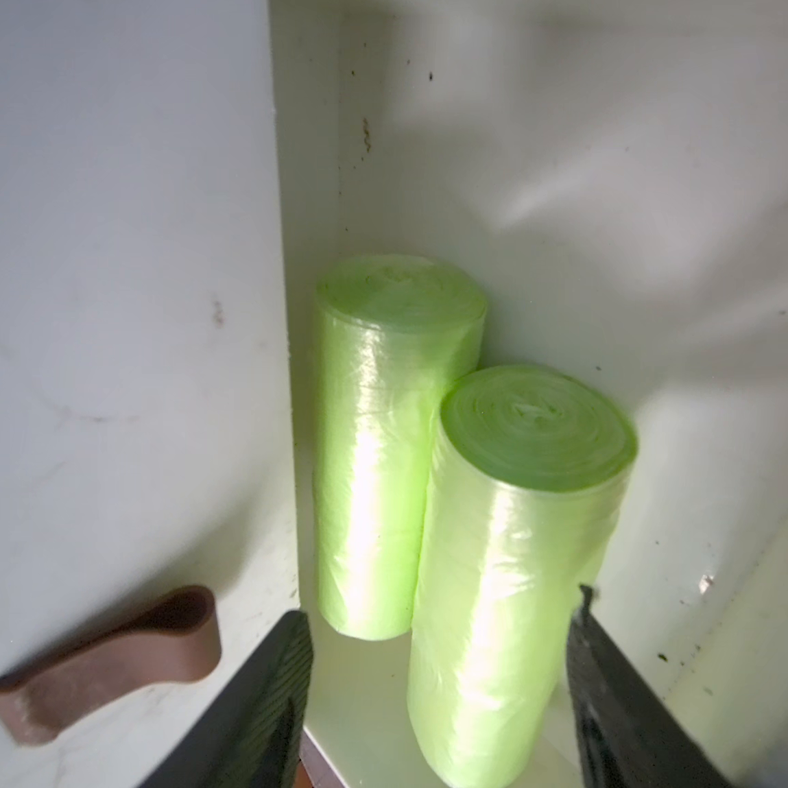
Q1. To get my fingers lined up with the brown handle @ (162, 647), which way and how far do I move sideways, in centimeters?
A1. Roughly 5.7 centimeters to the left for the brown handle @ (162, 647).

